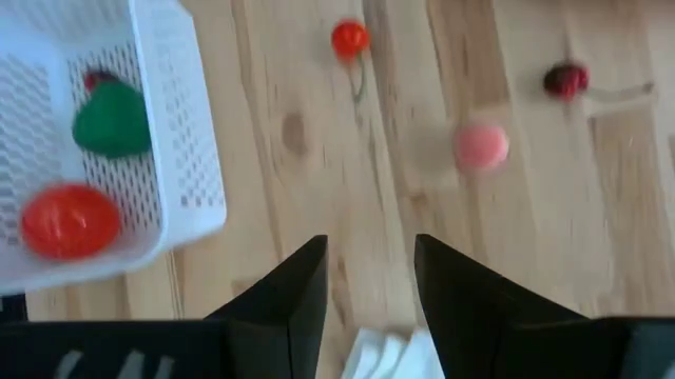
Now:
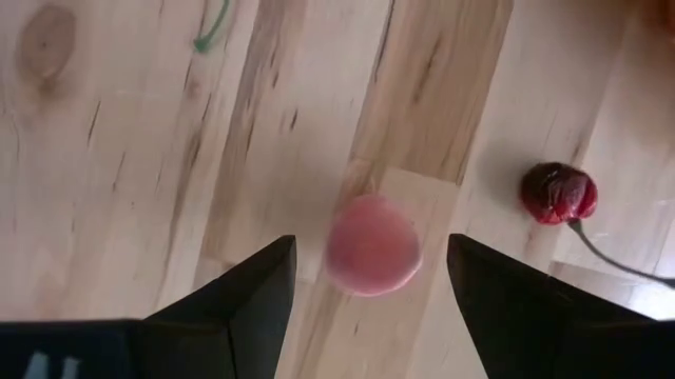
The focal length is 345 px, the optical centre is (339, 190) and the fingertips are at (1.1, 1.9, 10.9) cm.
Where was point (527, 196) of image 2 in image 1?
[552, 90]
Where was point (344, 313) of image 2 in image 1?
[482, 191]
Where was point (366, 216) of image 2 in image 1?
[469, 134]
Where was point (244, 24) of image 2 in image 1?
[371, 80]
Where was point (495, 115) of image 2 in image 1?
[511, 59]
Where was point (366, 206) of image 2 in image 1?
[466, 131]
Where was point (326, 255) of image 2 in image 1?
[458, 164]
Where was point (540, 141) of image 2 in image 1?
[543, 59]
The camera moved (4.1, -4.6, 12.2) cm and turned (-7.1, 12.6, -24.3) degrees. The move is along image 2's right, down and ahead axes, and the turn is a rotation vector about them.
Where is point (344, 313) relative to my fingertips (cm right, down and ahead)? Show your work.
Same point in image 1: (482, 191)
Lens distortion: small
With the camera's turn undone = (482, 191) rotated by (7.1, -12.6, 24.3) degrees = (398, 190)
Shift in y = 190 - 313 = -123 px
Pixels from centre = 190 - 190 = 0 px
Depth = (focal length * move down - pixels from centre * move ahead) / shift = (345 * (-4.6) - 0 * 12.2) / (-123) = (-1587 - 0) / (-123) = -1587 / (-123) = 12.9 cm
Right of the camera = (x - centre x) * depth / focal length = (344 - 339) * 12.9 / 345 = 0.2 cm
Down from the camera = (y - centre y) * depth / focal length = (313 - 190) * 12.9 / 345 = 4.6 cm
Offset = (right, down, depth) - fingertips = (0.2, 4.6, 12.9) - (1.1, 1.9, 10.9) = (-0.9, 2.7, 2.0) cm
If I closed now, would that point be between the fingertips? no
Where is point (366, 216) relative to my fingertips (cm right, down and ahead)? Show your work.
Same point in image 1: (469, 134)
Lens distortion: small
With the camera's turn undone = (469, 134) rotated by (7.1, -12.6, 24.3) degrees = (411, 136)
Shift in y = 136 - 216 = -80 px
Pixels from centre = 136 - 190 = -54 px
Depth = (focal length * move down - pixels from centre * move ahead) / shift = (345 * (-4.6) - (-54) * 12.2) / (-80) = (-1587 - (-658.8)) / (-80) = -928.2 / (-80) = 11.6 cm
Right of the camera = (x - centre x) * depth / focal length = (366 - 339) * 11.6 / 345 = 0.9 cm
Down from the camera = (y - centre y) * depth / focal length = (216 - 190) * 11.6 / 345 = 0.9 cm
Offset = (right, down, depth) - fingertips = (0.9, 0.9, 11.6) - (1.1, 1.9, 10.9) = (-0.2, -1.0, 0.7) cm
If I closed now, would that point be between the fingertips? maybe
